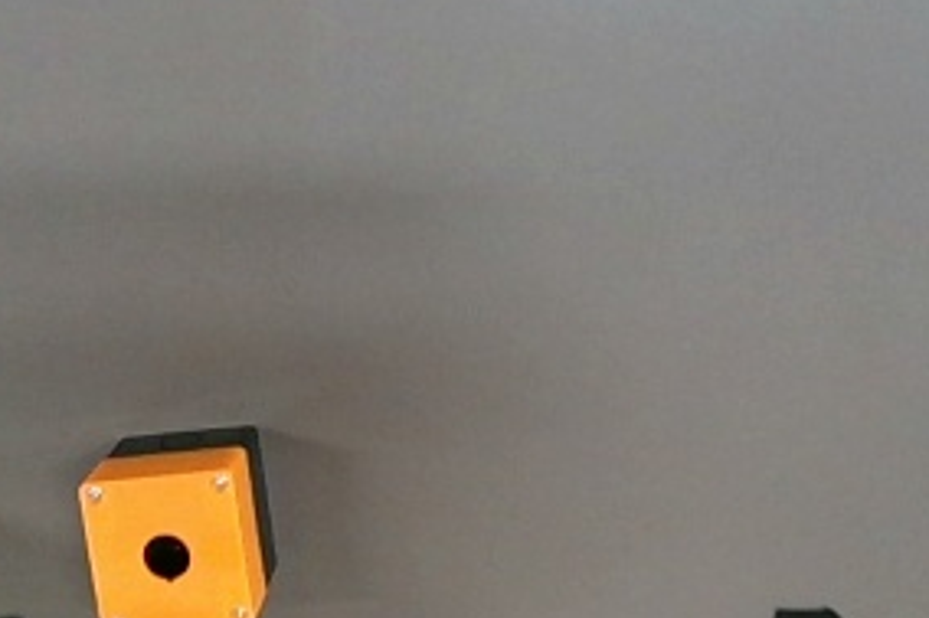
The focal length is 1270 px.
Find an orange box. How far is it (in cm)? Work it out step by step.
Pixel: (175, 508)
Opposite edges: (89, 546), (270, 523)
Size in pixels = sqrt((270 - 89)^2 + (546 - 523)^2) = 182 px
Physical size: about 8.4 cm
Depth = focal length * physical size / size in pixels = 1270 * 8.4 / 182 = 58.6 cm
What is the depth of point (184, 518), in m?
0.583
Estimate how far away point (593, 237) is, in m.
0.624
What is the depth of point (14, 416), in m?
0.641
